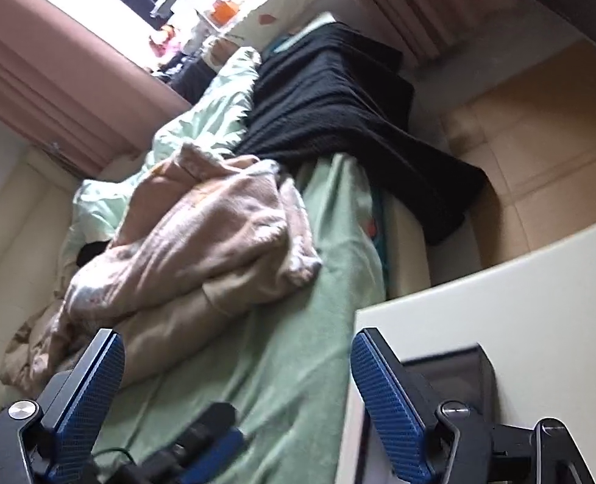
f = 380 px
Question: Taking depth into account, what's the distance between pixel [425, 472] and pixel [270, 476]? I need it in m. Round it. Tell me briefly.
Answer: The segment joining pixel [425, 472] and pixel [270, 476] has a length of 0.37m.

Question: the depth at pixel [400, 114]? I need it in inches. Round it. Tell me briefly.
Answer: In camera coordinates, pixel [400, 114] has a depth of 43in.

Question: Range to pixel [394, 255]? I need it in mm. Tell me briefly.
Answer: Pixel [394, 255] is at a depth of 694mm.

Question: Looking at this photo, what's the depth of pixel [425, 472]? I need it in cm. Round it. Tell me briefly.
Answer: From the lens, pixel [425, 472] is about 7cm away.

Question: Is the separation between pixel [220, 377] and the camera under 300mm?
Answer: No.

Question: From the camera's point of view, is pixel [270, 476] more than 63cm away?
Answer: No.

